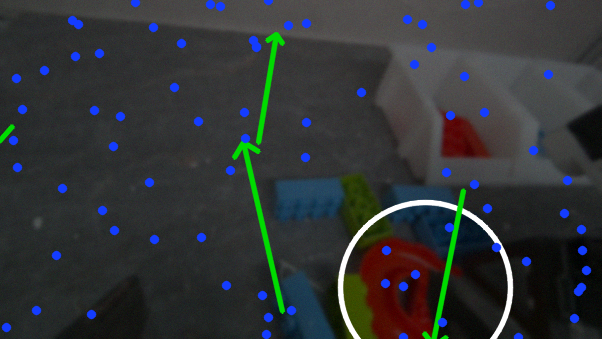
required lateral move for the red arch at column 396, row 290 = Right.
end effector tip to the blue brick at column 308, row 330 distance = 12 cm.
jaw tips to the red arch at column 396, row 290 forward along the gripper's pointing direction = 9 cm.
